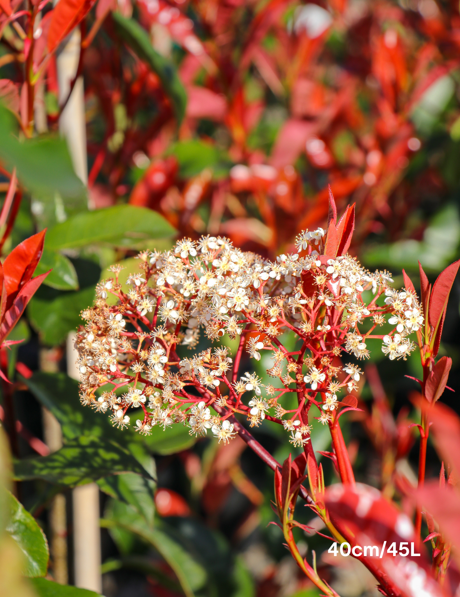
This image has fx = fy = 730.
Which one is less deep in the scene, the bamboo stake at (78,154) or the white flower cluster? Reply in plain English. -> The white flower cluster is closer.
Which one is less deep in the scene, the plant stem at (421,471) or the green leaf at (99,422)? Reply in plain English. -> The plant stem is closer.
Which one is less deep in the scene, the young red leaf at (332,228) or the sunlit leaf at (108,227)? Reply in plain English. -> The young red leaf is closer.
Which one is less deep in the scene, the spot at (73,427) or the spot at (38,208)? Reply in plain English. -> The spot at (73,427) is closer.
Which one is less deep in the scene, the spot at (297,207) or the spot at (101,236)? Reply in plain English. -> The spot at (101,236) is closer.
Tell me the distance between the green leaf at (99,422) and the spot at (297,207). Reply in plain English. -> Around 219 mm.
